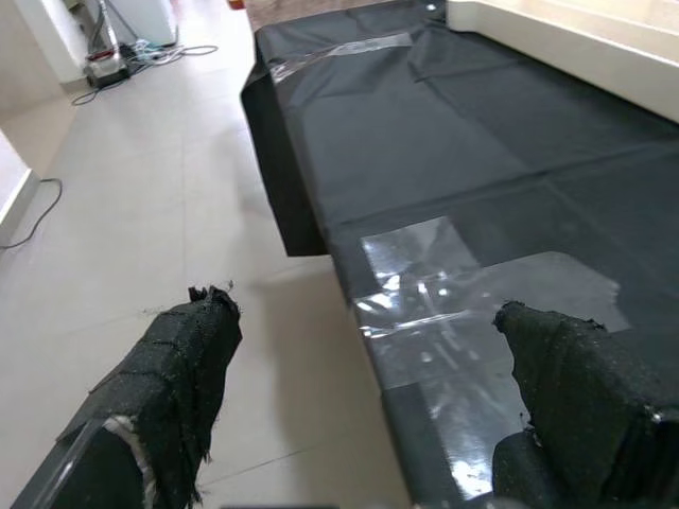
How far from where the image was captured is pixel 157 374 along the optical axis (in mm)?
68

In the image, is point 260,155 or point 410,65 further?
point 260,155

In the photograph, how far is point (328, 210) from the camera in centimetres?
30.3

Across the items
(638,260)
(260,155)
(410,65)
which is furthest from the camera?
(260,155)

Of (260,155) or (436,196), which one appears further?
(260,155)

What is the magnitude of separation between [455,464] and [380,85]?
384mm

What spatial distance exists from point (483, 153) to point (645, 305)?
0.535ft

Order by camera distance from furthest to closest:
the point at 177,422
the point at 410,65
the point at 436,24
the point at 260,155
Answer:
the point at 260,155
the point at 436,24
the point at 410,65
the point at 177,422

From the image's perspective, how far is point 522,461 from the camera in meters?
0.08

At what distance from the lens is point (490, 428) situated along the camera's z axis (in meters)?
0.18

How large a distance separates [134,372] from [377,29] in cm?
64.9

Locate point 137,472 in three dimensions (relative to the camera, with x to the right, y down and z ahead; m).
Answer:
(-0.030, 0.032, 0.062)

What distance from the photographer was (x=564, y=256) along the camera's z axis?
23.3cm

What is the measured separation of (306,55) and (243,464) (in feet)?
2.49

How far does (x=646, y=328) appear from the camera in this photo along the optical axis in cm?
19.3

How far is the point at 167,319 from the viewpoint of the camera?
8.4 centimetres

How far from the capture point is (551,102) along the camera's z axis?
0.38 metres

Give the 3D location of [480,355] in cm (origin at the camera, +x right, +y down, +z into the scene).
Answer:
(6.3, 4.7, 20.0)

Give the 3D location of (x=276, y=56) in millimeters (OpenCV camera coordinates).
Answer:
(-90, -265, 575)

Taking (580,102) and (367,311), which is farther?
(580,102)

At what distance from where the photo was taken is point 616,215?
0.831ft

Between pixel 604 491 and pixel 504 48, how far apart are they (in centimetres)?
53.4

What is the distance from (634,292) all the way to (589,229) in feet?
0.17
